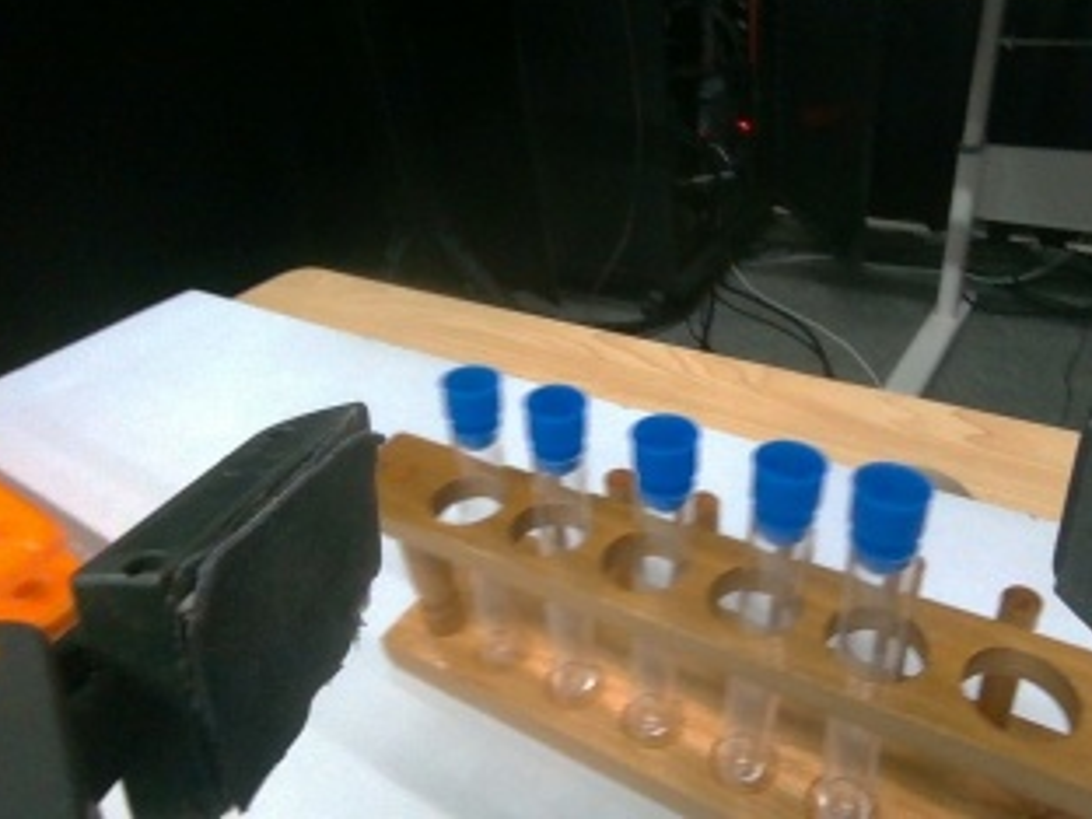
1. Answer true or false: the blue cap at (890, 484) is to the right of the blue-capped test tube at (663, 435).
True.
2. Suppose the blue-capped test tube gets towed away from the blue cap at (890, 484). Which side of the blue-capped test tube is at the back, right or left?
Right.
